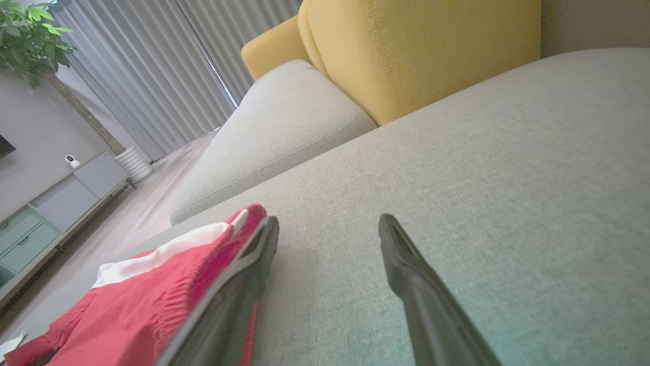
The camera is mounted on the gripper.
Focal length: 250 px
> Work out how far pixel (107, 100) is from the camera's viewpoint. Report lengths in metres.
3.217
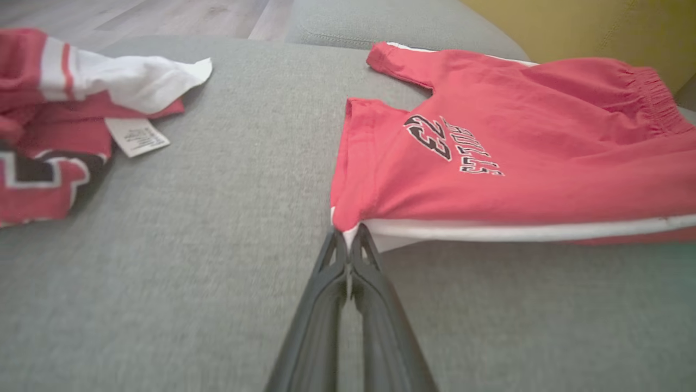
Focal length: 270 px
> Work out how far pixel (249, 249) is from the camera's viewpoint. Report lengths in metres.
0.135
